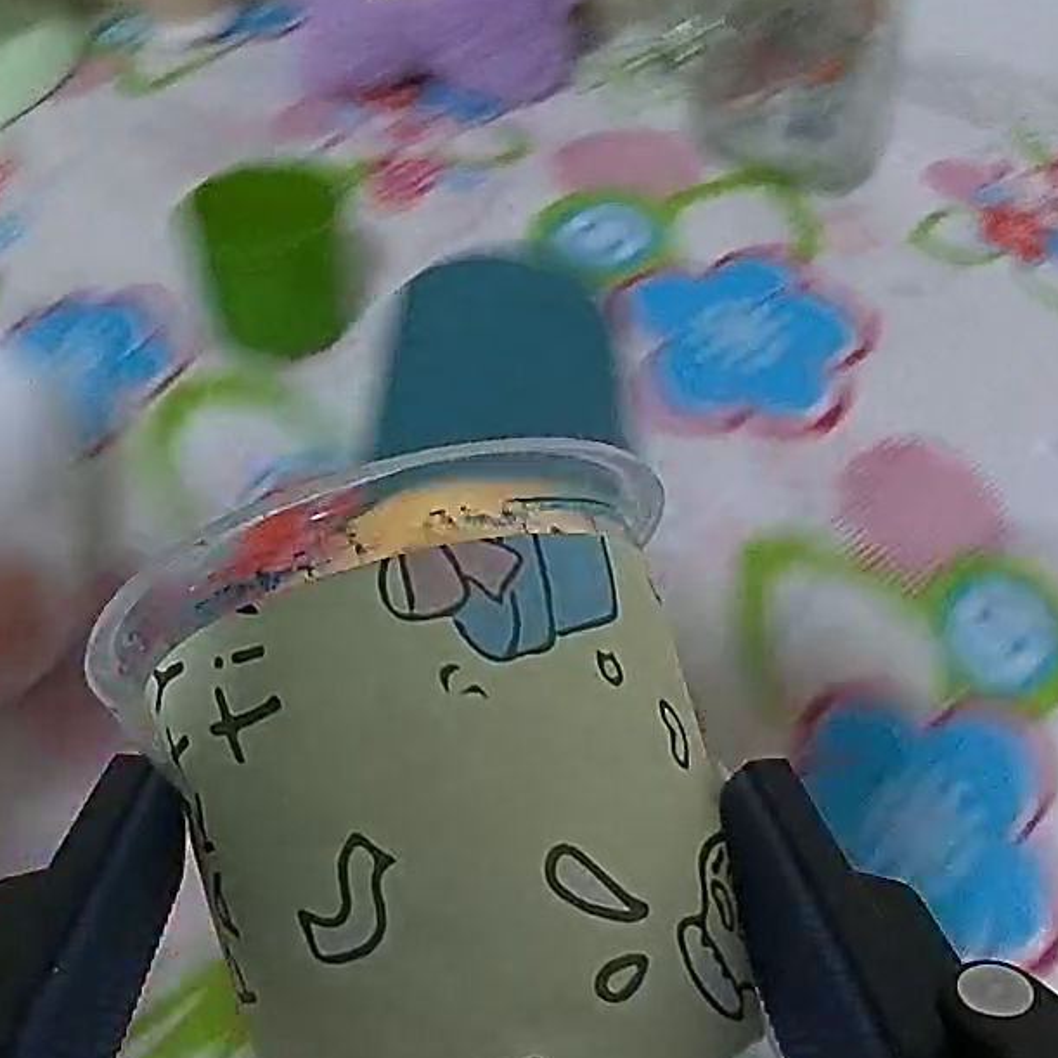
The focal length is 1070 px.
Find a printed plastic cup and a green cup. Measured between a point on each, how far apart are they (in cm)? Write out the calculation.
Printed plastic cup: pixel (404, 688), depth ≈ 9.7 cm
Green cup: pixel (260, 305), depth ≈ 31.5 cm
Offset across the image ≈ 9.4 cm
Depth offset = 31.5 - 9.7 = 21.8 cm
Total distance = sqrt(offset across the image^2 + depth offset^2) = sqrt(9.4^2 + 21.8^2) = 23.7 cm
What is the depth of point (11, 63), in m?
0.463
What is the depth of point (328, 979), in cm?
9.0
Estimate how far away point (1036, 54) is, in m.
0.443
